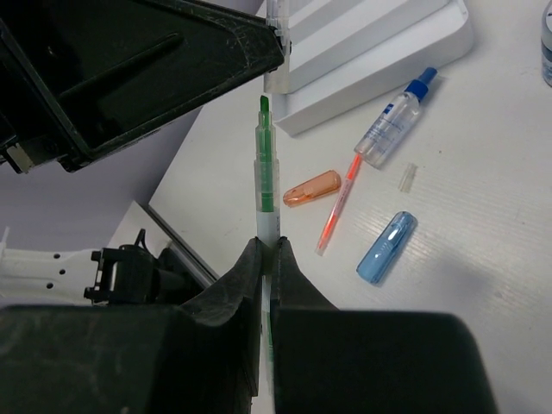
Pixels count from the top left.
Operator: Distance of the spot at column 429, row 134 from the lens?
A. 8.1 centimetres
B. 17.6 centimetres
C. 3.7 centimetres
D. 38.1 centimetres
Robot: D.
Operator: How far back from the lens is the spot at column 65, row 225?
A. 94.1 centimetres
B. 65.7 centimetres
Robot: B.
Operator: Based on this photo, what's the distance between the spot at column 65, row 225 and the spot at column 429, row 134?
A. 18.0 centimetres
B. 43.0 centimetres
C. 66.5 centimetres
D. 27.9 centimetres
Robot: C.
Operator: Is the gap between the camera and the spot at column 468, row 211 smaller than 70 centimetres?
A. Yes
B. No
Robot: A.
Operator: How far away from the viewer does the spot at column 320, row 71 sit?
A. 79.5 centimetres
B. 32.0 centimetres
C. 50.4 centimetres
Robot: C.
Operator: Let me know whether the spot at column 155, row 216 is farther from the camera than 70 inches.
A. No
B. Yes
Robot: A.
